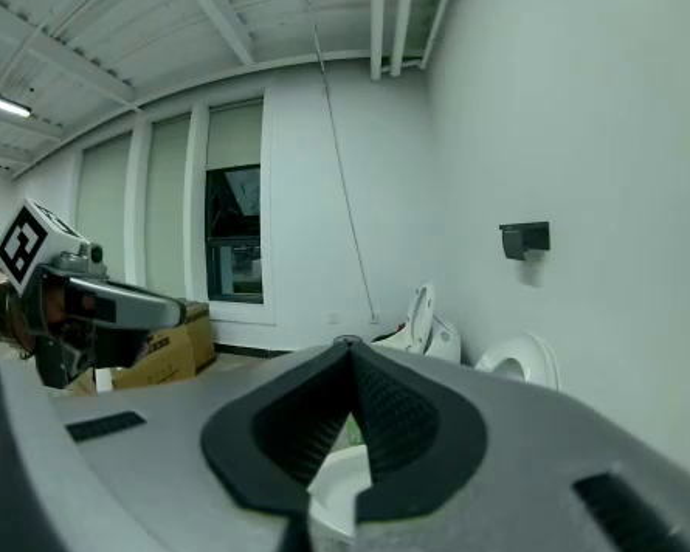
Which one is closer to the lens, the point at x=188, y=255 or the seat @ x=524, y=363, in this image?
seat @ x=524, y=363
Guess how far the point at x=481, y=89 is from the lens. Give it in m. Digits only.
0.855
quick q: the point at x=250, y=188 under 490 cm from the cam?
Yes.
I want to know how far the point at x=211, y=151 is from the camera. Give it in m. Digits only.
2.086
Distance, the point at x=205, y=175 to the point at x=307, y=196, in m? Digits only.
1.275
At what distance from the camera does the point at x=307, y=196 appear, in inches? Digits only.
74.0
